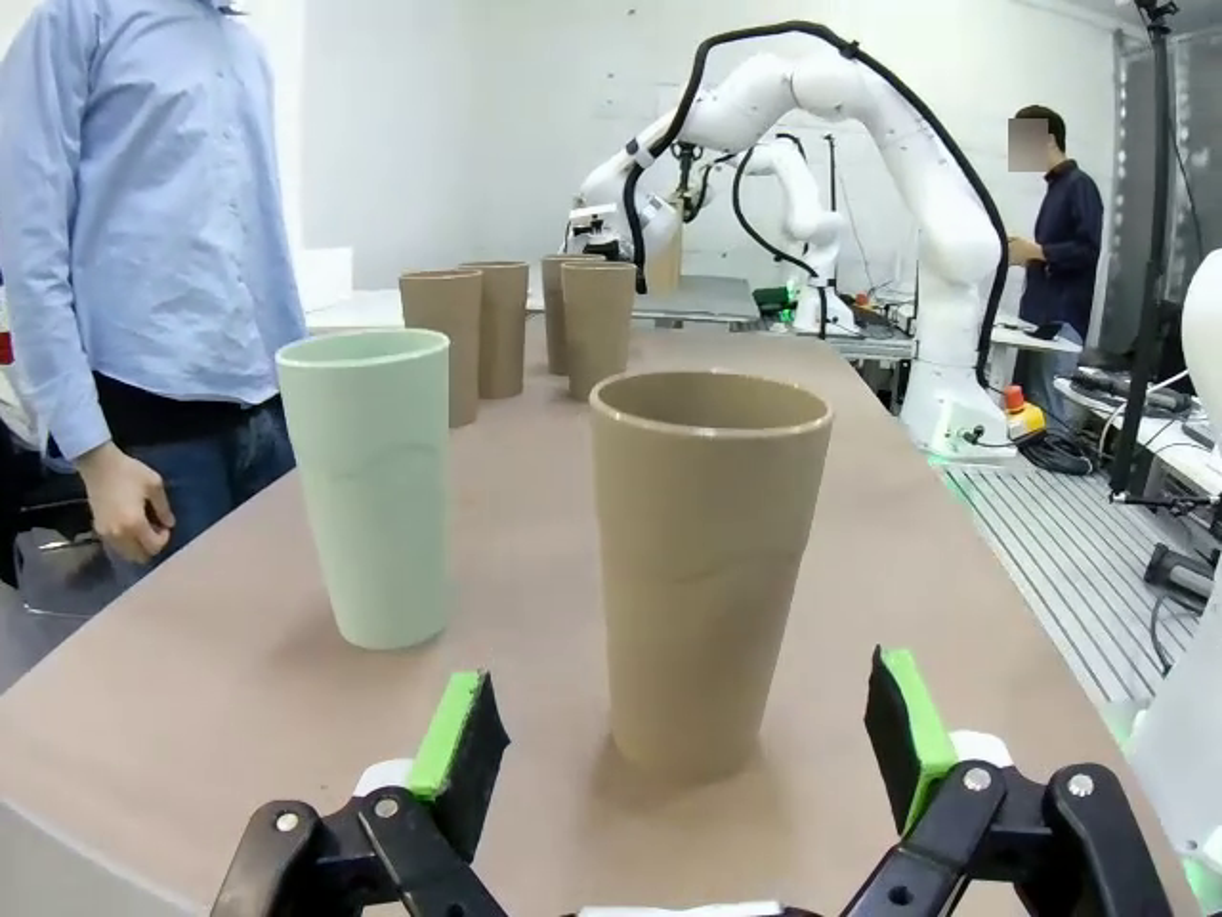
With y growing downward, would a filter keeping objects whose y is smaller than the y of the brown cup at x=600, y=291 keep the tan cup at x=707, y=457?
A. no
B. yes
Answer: A
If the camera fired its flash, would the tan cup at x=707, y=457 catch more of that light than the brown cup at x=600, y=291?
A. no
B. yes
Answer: B
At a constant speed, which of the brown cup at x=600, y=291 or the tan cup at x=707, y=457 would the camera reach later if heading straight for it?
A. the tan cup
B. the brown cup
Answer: B
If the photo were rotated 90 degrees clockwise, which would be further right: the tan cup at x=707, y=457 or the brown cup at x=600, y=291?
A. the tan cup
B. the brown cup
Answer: B
